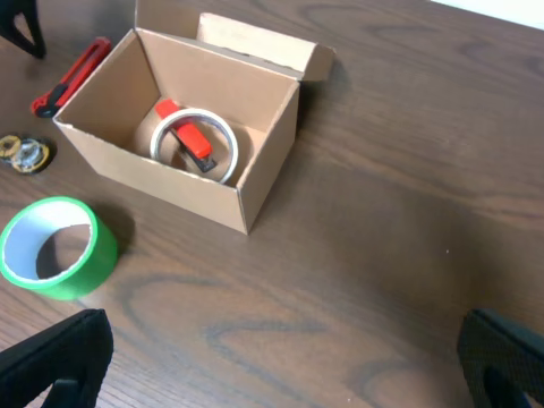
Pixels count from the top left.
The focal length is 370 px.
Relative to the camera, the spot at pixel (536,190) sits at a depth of 41.2 cm.
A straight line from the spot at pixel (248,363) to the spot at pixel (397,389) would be 13.5 cm long.
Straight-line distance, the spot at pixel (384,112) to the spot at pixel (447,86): 10.1 cm.
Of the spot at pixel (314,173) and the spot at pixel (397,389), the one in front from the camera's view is the spot at pixel (397,389).
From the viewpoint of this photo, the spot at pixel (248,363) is 33.7 cm away.
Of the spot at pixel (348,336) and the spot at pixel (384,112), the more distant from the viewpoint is the spot at pixel (384,112).
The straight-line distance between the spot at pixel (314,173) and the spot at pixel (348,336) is 18.0 cm.
